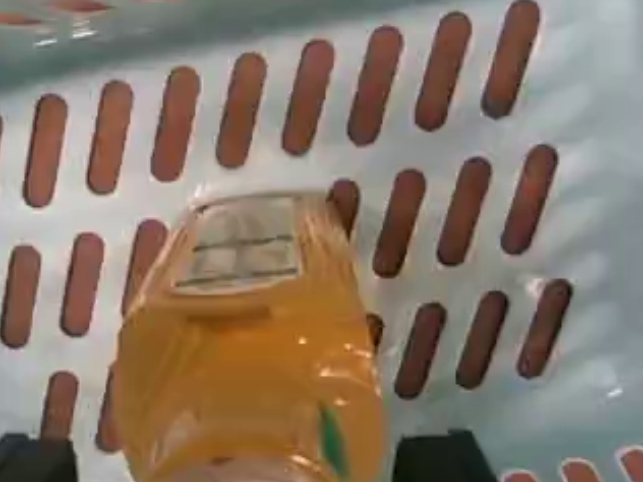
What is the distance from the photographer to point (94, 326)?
10.64 inches

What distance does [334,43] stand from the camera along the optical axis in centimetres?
24.6

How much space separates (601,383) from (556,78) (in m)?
0.109

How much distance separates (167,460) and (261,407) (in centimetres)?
2.0

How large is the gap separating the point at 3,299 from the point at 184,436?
151 mm

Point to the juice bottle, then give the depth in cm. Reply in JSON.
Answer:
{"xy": [245, 360], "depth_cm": 16.2}

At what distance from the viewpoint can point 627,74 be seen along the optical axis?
24.8cm

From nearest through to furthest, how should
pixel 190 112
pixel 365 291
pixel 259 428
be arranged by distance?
pixel 259 428 → pixel 190 112 → pixel 365 291

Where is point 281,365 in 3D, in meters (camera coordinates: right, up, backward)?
(-0.008, -0.025, -0.162)

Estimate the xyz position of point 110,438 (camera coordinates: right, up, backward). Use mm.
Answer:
(-76, -71, -284)

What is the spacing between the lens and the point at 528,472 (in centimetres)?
27.0

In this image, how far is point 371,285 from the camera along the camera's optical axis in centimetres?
27.0

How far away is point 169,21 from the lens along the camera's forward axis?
9.35 inches

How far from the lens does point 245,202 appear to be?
0.254 meters

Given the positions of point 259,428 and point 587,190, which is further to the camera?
point 587,190

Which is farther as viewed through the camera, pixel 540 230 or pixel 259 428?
pixel 540 230

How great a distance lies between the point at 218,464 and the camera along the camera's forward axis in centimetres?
12.9

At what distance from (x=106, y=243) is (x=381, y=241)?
0.092 meters
